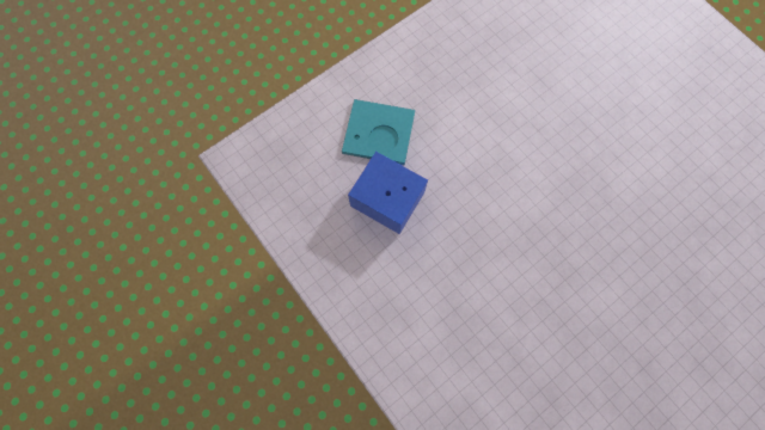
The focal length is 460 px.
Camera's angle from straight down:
16°
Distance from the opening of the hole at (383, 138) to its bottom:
0.4 cm
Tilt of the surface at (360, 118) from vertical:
90°
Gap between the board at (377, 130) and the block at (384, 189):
0.7 cm
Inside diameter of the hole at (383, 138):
3.8 cm
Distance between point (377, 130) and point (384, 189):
10.4 cm
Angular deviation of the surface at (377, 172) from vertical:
90°
